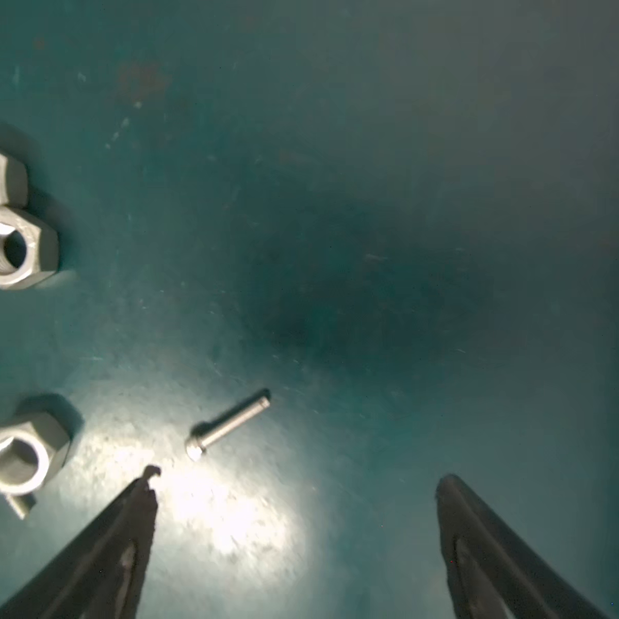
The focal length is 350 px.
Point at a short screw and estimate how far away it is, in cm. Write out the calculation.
Location: (226, 426)
Edge pixels: (186, 453), (263, 395)
Size in the image = sqrt((263 - 186)^2 + (453 - 395)^2) = 96 px
True size ≈ 3.8 cm
Distance = focal length * true size / size in the image = 350 * 3.8 / 96 = 13.9 cm
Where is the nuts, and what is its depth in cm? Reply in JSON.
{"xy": [10, 248], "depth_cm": 12.8}
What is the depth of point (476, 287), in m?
0.145
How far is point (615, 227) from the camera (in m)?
0.148
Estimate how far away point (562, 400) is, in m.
0.152
